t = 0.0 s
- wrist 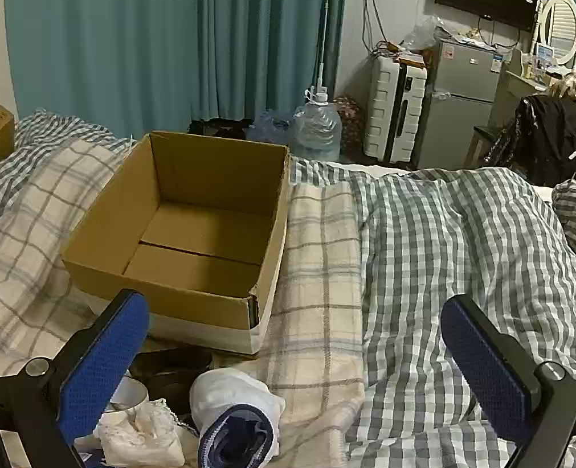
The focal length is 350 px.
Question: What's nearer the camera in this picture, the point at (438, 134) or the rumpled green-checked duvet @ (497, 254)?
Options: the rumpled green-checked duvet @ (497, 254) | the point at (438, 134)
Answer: the rumpled green-checked duvet @ (497, 254)

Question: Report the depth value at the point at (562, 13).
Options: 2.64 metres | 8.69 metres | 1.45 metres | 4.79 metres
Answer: 1.45 metres

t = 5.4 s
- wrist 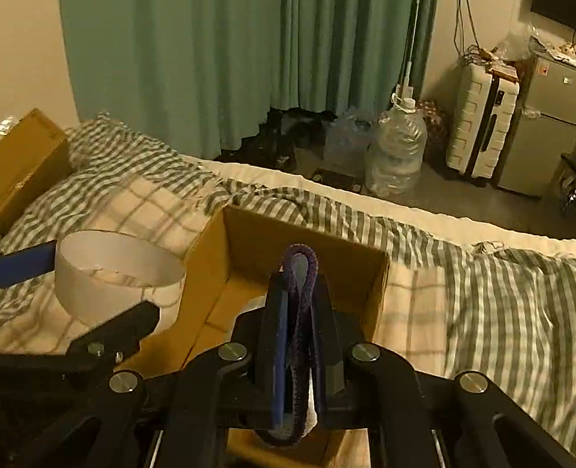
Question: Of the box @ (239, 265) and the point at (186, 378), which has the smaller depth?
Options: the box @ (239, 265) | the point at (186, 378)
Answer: the point at (186, 378)

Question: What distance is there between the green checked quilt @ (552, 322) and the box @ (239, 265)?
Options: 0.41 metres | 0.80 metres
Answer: 0.41 metres

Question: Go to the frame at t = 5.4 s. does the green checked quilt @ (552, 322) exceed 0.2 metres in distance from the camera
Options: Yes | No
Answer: Yes

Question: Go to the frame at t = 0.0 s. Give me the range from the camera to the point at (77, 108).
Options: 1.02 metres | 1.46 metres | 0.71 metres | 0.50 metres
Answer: 1.02 metres

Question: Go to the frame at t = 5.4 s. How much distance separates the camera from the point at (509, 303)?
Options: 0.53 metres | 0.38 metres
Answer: 0.38 metres

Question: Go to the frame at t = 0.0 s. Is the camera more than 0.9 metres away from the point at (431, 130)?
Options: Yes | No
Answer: Yes

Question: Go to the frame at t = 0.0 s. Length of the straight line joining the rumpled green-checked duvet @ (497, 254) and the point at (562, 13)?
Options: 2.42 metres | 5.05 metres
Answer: 2.42 metres

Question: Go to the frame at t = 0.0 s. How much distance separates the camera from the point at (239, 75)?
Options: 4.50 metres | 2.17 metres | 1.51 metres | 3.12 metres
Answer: 2.17 metres

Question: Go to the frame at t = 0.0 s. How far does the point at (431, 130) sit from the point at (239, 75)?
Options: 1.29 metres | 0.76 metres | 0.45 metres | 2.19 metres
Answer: 1.29 metres

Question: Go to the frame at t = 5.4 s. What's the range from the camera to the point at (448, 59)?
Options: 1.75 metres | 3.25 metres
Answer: 1.75 metres

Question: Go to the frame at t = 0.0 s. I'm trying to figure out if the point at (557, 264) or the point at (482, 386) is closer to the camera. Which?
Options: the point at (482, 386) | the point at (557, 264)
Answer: the point at (482, 386)

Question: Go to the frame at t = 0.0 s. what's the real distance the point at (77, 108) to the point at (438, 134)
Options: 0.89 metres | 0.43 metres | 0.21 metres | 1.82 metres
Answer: 1.82 metres

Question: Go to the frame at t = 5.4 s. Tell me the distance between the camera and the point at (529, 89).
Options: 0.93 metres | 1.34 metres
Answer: 1.34 metres

